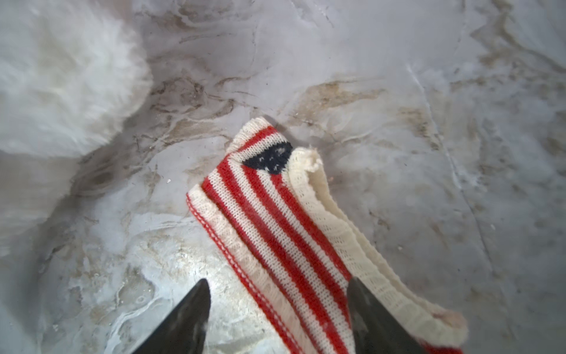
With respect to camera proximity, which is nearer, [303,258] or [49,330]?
[303,258]

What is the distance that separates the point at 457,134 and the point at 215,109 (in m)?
0.178

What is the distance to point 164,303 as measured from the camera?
0.512 ft

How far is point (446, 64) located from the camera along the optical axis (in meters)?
0.136

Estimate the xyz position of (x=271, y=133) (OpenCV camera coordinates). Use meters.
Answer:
(-0.005, -0.028, 0.145)

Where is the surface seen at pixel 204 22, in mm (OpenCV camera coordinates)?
(-69, -133, 186)

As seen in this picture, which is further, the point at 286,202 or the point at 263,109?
the point at 263,109

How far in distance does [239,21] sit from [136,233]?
0.196m

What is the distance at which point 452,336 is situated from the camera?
0.092 metres

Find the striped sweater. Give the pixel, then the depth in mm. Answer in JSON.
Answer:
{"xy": [276, 214], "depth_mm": 131}

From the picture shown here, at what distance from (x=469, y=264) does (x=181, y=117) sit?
0.231 meters

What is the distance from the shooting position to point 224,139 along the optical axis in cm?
16.4

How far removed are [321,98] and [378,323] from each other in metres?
0.132

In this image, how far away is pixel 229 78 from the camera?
0.172 m

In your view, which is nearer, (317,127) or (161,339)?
(161,339)

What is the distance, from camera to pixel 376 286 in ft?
0.368

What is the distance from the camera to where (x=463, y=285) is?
0.118m

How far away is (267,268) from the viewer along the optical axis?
0.418 feet
